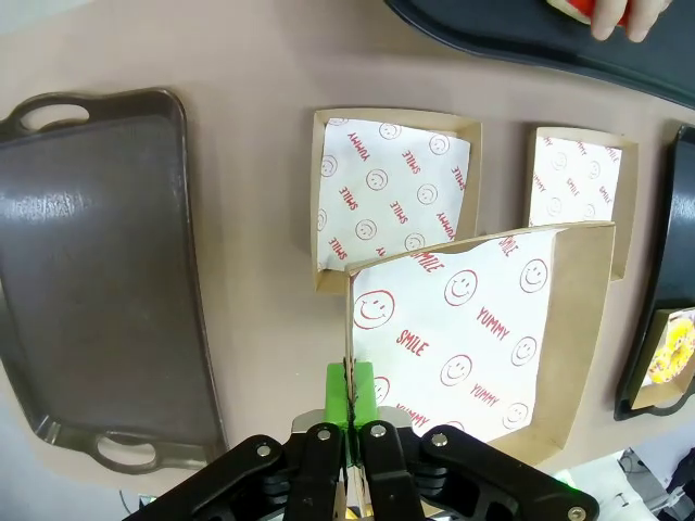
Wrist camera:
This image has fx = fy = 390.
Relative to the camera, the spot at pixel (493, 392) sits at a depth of 7.7 in.
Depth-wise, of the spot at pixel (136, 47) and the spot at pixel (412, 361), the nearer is the spot at pixel (412, 361).
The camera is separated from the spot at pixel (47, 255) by 12.4 in.
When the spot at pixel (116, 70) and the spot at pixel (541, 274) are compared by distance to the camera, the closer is the spot at pixel (541, 274).
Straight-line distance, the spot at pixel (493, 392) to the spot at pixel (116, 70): 14.9 in.
